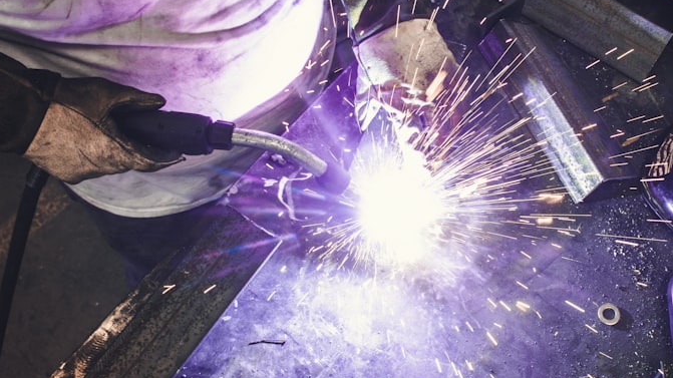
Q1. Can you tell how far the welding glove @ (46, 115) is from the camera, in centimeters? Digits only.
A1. 61.9

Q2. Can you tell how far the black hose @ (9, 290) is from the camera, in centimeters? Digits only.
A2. 84.1

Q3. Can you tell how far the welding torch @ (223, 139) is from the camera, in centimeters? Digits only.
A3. 60.6

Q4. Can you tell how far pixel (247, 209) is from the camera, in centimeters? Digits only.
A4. 75.9

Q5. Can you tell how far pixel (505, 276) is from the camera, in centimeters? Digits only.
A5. 88.5

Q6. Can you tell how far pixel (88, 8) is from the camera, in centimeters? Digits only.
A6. 62.9

